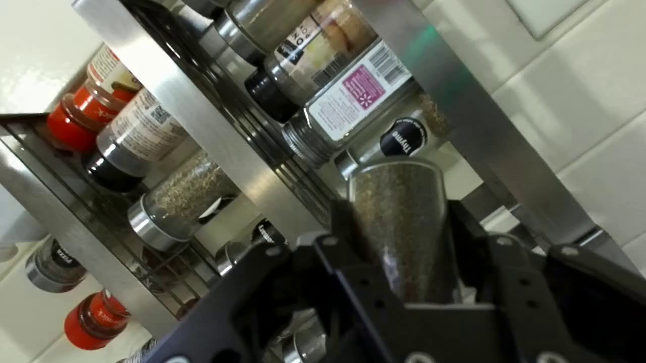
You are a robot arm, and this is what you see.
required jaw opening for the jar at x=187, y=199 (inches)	1.6
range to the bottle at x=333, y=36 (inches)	9.7
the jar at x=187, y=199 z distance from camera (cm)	24.2
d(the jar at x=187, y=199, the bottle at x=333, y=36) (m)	0.145
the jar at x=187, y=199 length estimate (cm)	7.0
